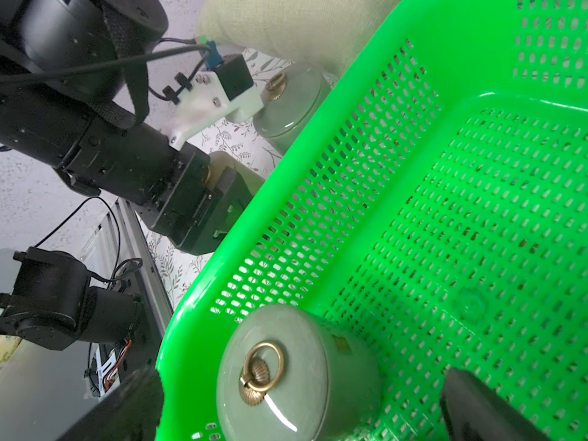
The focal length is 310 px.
1. Depth to the spot at (34, 273), please. (Unit: centimetres)
It's 32.7 centimeters away.
2. I'm trying to tell which is farther from the camera, the spot at (528, 57) or the spot at (304, 371).
the spot at (528, 57)
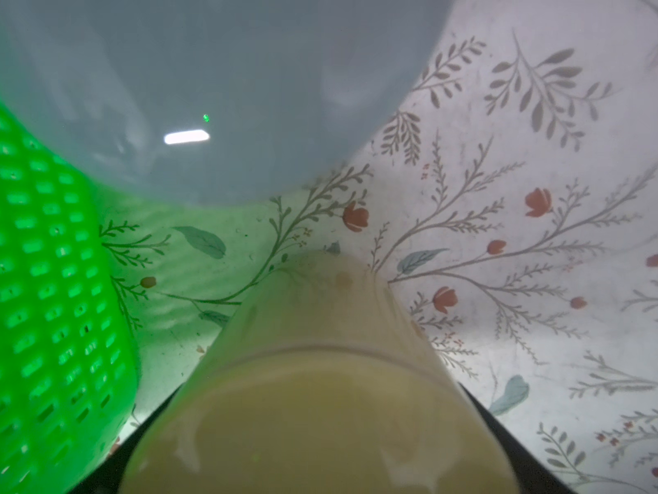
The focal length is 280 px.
3. Depth to the spot at (604, 422), please. (Unit: centimetres)
It's 15.0 centimeters away.
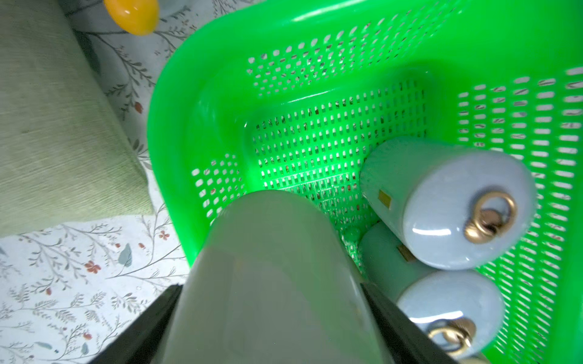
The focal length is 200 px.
4. Depth to the spot at (434, 110), please. (Unit: centimetres)
It's 19.0 centimeters away.
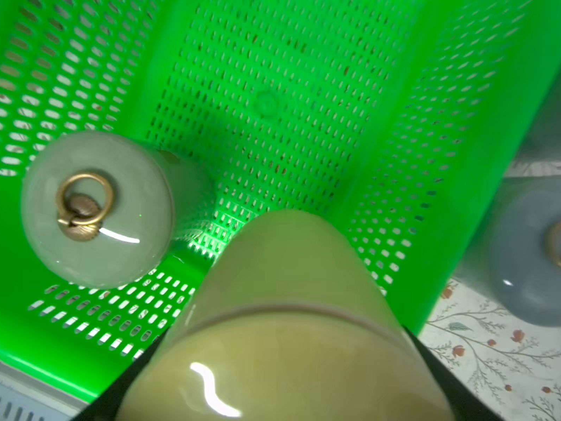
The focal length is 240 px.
5. Depth to the spot at (40, 124), please. (Unit: centimetres)
It's 15.1 centimeters away.
